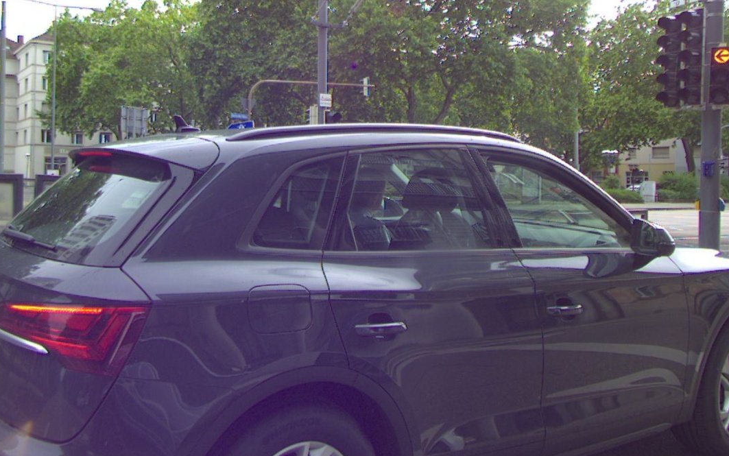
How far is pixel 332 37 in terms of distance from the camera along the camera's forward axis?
1418 inches

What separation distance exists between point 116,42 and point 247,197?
186 ft

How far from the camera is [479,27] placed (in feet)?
123

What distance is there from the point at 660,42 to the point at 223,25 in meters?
41.3

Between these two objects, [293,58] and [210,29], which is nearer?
[293,58]

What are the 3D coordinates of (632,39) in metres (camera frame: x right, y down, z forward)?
(29.06, -20.06, 78.08)

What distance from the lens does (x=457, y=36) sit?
37.4 metres

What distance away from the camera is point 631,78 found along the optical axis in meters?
78.5

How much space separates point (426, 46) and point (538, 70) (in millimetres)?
9743

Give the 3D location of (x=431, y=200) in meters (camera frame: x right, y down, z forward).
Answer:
(0.28, -0.12, 2.99)

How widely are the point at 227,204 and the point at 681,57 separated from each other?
33.1 ft

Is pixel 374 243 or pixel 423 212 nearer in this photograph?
pixel 423 212

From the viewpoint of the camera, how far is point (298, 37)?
43.1 meters

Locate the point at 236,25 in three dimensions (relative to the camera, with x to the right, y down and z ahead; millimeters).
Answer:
(-8678, -13204, 44226)

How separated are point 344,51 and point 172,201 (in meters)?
35.8

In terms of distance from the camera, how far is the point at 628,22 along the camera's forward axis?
243ft

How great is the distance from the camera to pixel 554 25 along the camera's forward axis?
148 feet

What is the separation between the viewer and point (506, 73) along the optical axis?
37.8 metres

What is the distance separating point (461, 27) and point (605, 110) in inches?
1537

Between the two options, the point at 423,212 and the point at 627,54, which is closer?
the point at 423,212

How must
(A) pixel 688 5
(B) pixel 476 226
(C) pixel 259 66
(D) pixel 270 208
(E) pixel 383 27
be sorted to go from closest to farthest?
(D) pixel 270 208
(B) pixel 476 226
(A) pixel 688 5
(E) pixel 383 27
(C) pixel 259 66

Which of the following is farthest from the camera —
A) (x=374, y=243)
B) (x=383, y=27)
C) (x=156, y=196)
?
(x=383, y=27)

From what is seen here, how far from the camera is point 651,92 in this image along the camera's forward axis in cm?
1081
